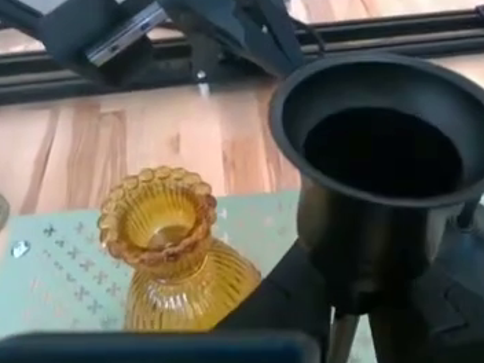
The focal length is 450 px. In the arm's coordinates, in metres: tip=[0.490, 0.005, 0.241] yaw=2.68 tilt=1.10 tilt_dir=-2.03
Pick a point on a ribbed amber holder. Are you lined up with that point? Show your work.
Ribbed amber holder: pixel (150, 227)
Where the gripper would land if lowered straight down: below the picture
Gap right in the picture ~ -0.063 m
Gap up in the picture ~ 0.024 m
Picture right, in the arm's axes = (cos(yaw), sin(yaw)) = (cos(2.68), sin(2.68)) = (-0.895, 0.445)
Picture up, in the arm's axes = (-sin(yaw), cos(yaw)) = (-0.445, -0.895)
Move = gap right * picture right + gap up * picture up = -0.063 * (-0.895, 0.445) + 0.024 * (-0.445, -0.895) = (0.046, -0.050) m
Goal = tip + move = (0.490, 0.005) + (0.046, -0.050) = (0.536, -0.045) m
Length of the move = sqrt(0.046**2 + (-0.050)**2) = 0.068 m
Lined up (within 0.02 m)? 0.068 >= 0.02, so no
